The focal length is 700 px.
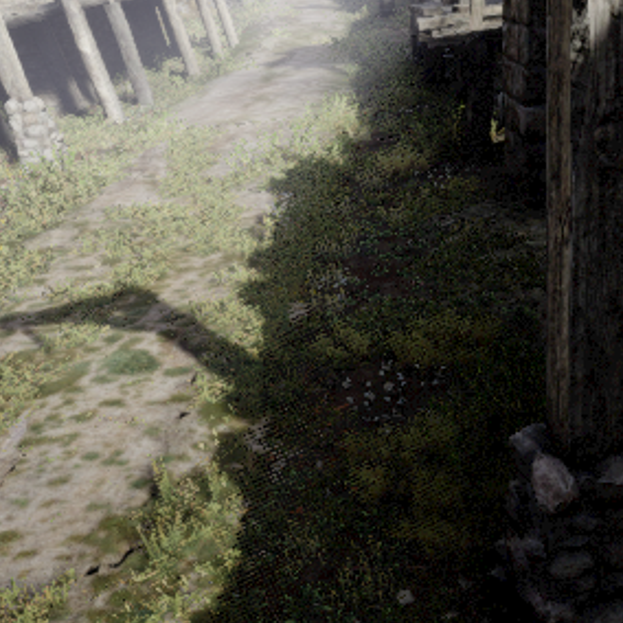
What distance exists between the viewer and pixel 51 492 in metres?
5.42

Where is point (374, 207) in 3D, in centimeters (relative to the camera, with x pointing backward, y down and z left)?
(-1054, -144, -101)

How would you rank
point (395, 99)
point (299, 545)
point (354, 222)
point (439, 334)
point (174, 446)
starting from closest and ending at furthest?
point (299, 545), point (174, 446), point (439, 334), point (354, 222), point (395, 99)

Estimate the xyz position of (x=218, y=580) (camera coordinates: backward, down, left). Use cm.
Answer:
(-418, 162, 53)

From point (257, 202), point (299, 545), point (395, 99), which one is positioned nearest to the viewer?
point (299, 545)

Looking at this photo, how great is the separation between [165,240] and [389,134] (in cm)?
608

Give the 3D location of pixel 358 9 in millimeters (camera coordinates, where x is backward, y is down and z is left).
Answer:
(-36358, -14084, -2746)

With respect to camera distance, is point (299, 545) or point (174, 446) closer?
point (299, 545)

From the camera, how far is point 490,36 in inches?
432

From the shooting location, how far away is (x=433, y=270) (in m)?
8.17

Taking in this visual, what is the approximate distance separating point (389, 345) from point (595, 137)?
170 inches

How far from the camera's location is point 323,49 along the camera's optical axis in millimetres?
26638

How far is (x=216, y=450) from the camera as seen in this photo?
218 inches

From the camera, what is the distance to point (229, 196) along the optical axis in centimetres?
1120

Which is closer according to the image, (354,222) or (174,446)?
(174,446)

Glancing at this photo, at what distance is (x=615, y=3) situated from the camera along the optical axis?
222cm

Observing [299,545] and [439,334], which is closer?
[299,545]

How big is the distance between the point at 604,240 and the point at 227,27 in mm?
31266

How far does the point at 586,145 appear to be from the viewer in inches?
94.3

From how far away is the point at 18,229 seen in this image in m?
11.3

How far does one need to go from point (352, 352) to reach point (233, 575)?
113 inches

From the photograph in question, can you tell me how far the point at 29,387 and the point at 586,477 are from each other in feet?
17.9

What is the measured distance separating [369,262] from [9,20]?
15.1 metres
